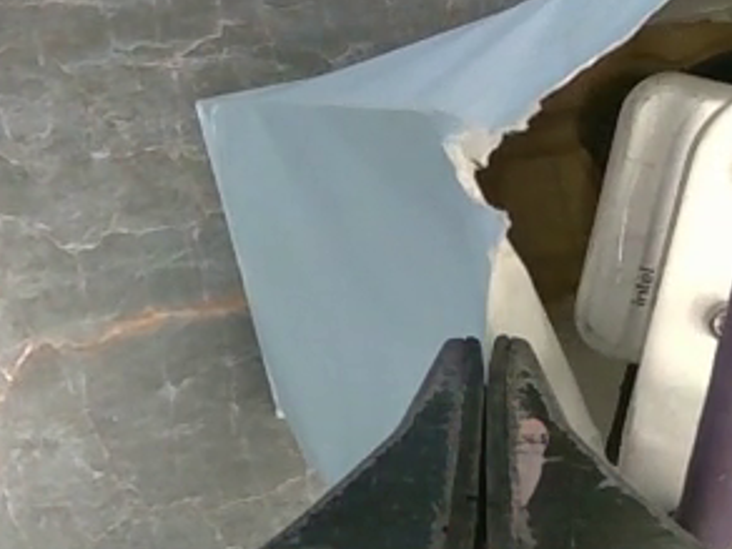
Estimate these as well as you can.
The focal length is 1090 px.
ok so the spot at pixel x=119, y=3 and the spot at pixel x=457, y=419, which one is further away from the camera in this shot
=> The spot at pixel x=119, y=3
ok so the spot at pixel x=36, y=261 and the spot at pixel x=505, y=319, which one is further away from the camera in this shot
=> The spot at pixel x=36, y=261
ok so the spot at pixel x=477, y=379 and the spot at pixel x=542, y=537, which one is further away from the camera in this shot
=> The spot at pixel x=477, y=379
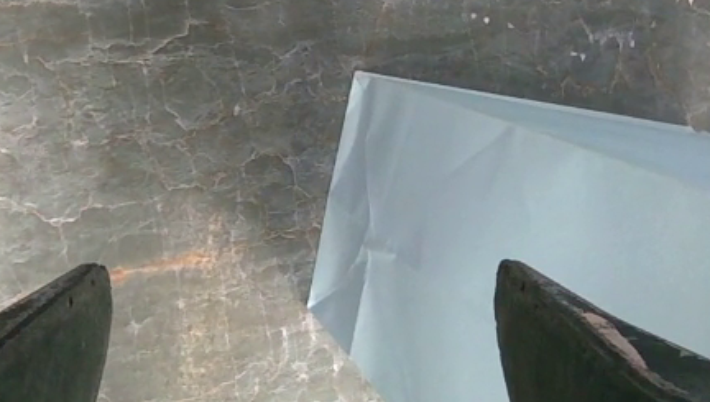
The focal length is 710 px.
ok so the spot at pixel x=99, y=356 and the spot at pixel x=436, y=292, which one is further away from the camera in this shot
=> The spot at pixel x=436, y=292
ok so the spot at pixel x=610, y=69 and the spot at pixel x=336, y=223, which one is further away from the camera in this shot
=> The spot at pixel x=610, y=69
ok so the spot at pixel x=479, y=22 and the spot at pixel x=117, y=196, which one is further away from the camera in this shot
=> The spot at pixel x=479, y=22
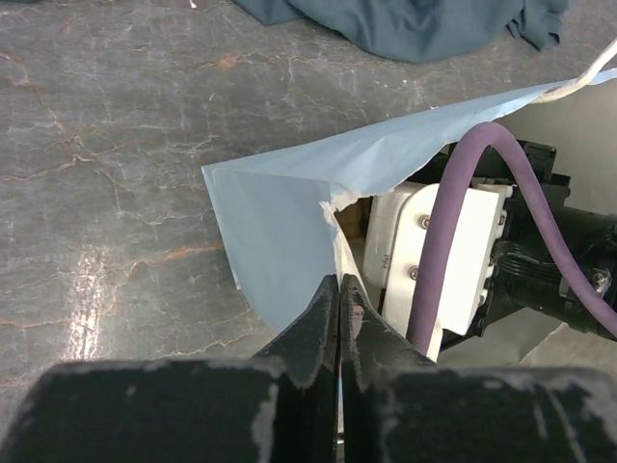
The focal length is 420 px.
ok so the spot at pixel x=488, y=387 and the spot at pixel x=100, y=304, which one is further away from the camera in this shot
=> The spot at pixel x=100, y=304
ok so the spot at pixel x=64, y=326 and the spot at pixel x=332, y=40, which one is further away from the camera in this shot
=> The spot at pixel x=332, y=40
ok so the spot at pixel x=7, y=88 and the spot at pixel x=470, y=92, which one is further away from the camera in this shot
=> The spot at pixel x=470, y=92
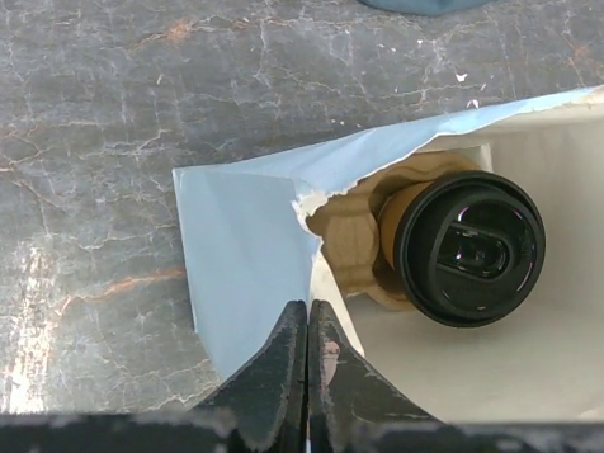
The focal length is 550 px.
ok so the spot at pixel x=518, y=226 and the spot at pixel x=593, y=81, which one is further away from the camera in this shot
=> The spot at pixel x=593, y=81
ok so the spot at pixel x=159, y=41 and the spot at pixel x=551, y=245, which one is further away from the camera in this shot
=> The spot at pixel x=159, y=41
